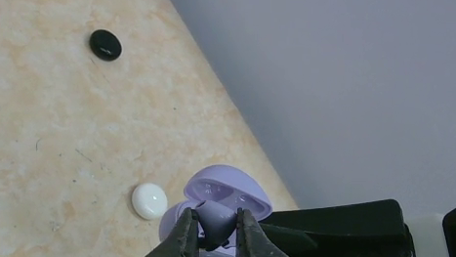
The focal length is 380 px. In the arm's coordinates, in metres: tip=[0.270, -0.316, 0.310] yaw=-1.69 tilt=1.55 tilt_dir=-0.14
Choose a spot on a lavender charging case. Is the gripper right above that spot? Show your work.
Lavender charging case: pixel (224, 184)
Going straight down, the gripper lands at: (219, 218)
Offset right in the picture: about 0.009 m
Offset up in the picture: about 0.025 m
Picture right, in the arm's axes = (cos(yaw), sin(yaw)) = (cos(-1.69), sin(-1.69)) = (-0.119, -0.993)
Picture up, in the arm's axes = (-sin(yaw), cos(yaw)) = (0.993, -0.119)
Move = offset right * picture right + offset up * picture up = 0.009 * (-0.119, -0.993) + 0.025 * (0.993, -0.119) = (0.024, -0.012) m
Target = tip + move = (0.270, -0.316) + (0.024, -0.012) = (0.294, -0.328) m
Length of the move = sqrt(0.024^2 + (-0.012)^2) = 0.027 m
Lined up (within 0.02 m)? 0.027 >= 0.02, so no
